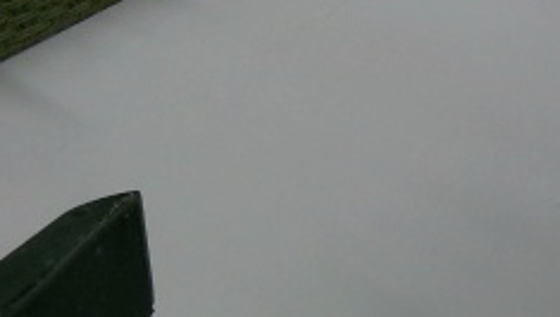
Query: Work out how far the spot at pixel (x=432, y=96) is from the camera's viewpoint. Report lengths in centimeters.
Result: About 32.0 cm from the camera.
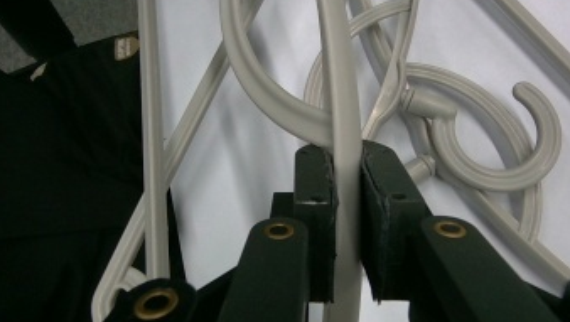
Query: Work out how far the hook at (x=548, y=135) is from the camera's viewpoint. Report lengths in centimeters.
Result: About 17.5 cm from the camera.
